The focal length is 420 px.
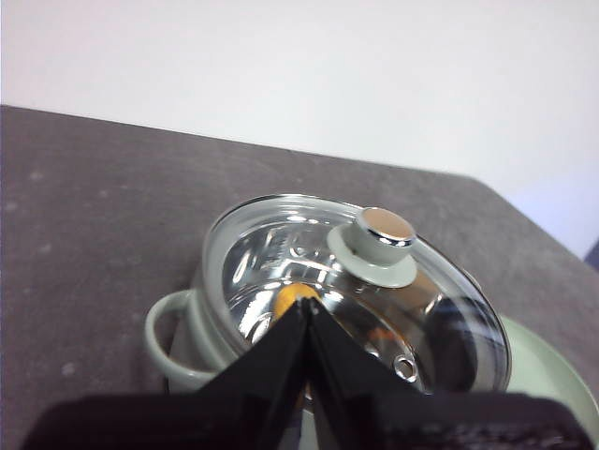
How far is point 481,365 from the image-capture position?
322mm

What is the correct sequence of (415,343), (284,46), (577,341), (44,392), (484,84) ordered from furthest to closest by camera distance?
(484,84) > (284,46) > (577,341) > (415,343) > (44,392)

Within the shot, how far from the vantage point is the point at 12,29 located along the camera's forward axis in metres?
0.598

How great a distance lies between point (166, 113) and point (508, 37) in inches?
27.28

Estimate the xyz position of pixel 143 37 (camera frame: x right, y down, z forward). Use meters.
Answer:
(-0.252, -0.292, 0.662)

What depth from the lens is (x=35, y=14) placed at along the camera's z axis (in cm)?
59.6

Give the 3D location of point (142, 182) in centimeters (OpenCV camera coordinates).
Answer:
(-23.2, -6.1, 60.4)

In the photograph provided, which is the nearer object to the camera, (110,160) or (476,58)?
(110,160)

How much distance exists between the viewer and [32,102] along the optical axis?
0.667m

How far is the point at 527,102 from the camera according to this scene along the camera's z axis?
0.984 meters

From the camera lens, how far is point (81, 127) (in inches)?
26.70

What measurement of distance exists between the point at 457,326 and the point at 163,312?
23.9cm

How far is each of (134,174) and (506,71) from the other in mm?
785

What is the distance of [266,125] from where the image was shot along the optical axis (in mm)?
824

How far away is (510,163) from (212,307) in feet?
3.391

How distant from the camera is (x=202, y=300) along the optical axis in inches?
10.70

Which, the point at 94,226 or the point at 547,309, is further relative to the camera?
the point at 547,309
